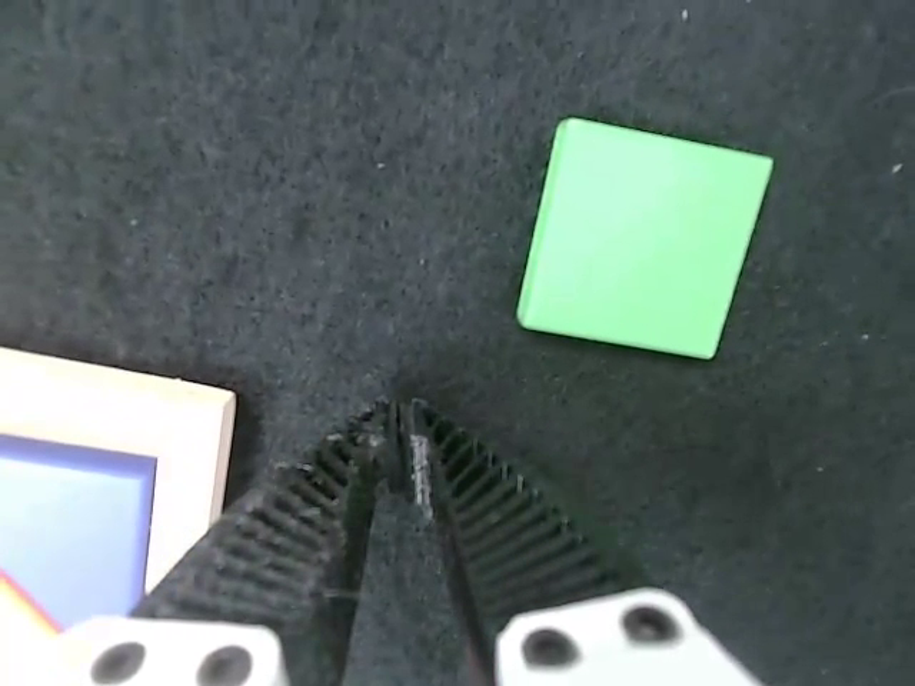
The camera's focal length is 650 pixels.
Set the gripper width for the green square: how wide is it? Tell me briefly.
My estimate is 3.7 cm.
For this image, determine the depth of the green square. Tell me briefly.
11.1 cm, roughly.
